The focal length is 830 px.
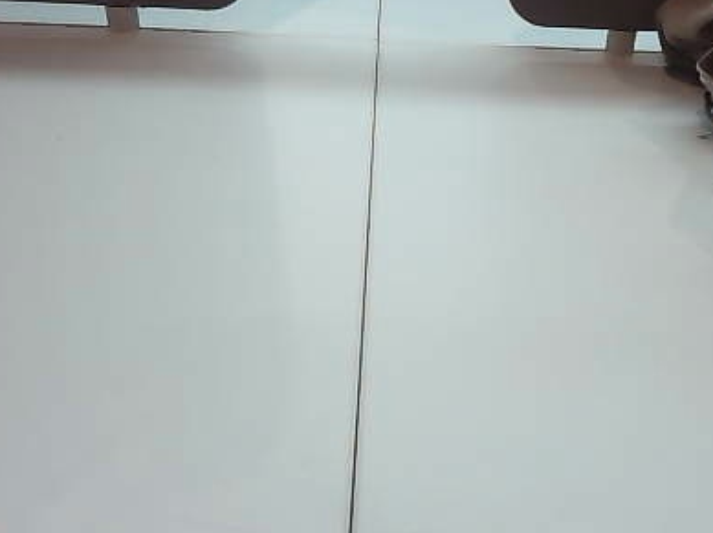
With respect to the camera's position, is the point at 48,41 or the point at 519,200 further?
the point at 48,41

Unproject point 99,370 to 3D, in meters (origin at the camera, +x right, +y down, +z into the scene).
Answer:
(-0.099, 0.040, 0.342)

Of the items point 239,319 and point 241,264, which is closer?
point 239,319

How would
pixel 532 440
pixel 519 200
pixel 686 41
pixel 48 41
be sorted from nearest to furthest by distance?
pixel 532 440 < pixel 519 200 < pixel 686 41 < pixel 48 41

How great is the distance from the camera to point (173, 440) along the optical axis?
12.19 inches

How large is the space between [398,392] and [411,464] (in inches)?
1.49

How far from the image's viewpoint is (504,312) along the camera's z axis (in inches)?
14.68

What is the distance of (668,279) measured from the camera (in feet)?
1.294

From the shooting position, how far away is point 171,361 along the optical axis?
34.6cm

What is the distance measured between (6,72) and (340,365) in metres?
0.392

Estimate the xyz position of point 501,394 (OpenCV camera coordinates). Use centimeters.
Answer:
(5.7, 5.1, 32.7)

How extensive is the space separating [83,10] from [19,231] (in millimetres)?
361

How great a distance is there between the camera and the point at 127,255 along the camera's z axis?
0.412m

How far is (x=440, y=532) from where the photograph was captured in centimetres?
27.3

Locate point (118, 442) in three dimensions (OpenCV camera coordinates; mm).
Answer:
(-83, 62, 309)

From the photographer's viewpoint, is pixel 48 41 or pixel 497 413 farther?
pixel 48 41

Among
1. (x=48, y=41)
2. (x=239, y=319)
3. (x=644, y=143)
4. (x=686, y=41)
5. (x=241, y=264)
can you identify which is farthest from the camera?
(x=48, y=41)

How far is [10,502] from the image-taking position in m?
0.288

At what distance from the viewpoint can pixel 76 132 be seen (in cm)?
52.4

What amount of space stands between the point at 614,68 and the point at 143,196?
391mm

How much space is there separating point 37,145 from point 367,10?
0.355m

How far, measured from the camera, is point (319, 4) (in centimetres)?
77.0

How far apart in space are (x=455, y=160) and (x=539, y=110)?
105 mm
